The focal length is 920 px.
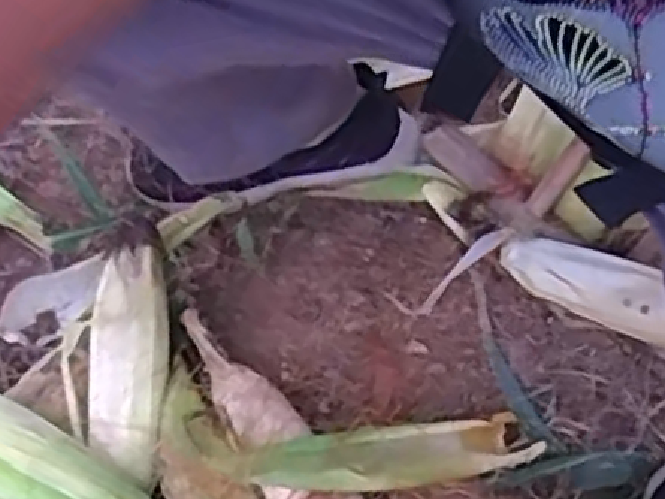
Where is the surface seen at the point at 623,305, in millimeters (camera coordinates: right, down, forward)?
(223, 42, 685)

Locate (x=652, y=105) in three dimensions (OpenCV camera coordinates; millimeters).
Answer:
(117, -53, 331)

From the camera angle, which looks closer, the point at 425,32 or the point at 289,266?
the point at 425,32

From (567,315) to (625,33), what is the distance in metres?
0.448

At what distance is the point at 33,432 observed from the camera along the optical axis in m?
0.694

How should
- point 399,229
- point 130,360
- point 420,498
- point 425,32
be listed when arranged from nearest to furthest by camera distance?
1. point 425,32
2. point 420,498
3. point 130,360
4. point 399,229

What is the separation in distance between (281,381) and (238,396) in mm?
61

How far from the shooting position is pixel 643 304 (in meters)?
0.674

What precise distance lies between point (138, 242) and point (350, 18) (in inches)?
12.35

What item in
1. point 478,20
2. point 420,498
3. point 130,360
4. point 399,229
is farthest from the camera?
point 399,229

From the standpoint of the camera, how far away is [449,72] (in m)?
0.522

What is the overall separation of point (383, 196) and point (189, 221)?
0.166 meters

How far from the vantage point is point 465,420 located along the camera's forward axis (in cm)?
72.6

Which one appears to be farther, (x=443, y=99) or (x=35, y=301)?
(x=35, y=301)

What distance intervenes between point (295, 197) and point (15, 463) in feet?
1.011

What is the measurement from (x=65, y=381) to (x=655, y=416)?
1.561ft

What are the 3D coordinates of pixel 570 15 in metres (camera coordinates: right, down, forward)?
(0.081, -0.079, 0.312)

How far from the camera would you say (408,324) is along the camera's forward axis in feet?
2.548

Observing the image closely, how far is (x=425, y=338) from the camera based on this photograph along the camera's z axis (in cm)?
76.7

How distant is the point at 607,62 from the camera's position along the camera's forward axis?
324 millimetres

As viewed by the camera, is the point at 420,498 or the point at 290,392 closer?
the point at 420,498

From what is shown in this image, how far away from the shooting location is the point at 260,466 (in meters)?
0.669

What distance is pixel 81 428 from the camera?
0.749 meters
